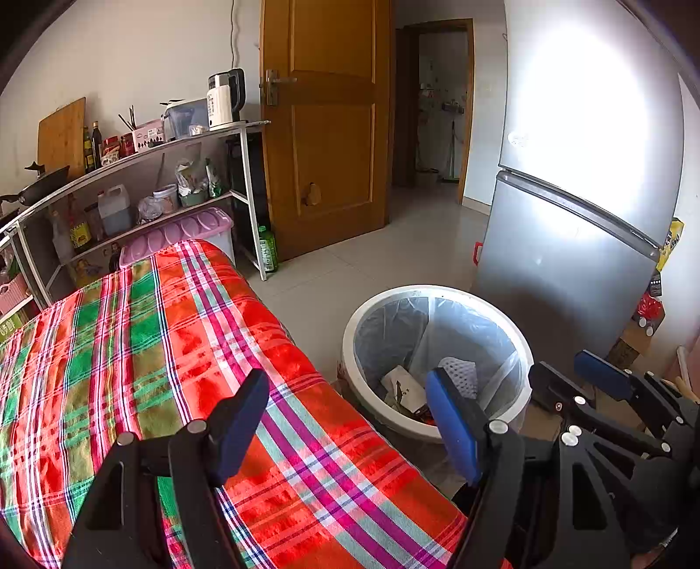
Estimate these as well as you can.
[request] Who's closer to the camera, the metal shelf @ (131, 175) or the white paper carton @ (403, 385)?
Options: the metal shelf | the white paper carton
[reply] the white paper carton
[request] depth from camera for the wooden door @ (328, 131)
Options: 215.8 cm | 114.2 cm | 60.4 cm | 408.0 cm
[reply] 114.2 cm
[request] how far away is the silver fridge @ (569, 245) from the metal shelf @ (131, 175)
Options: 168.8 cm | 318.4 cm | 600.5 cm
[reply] 168.8 cm
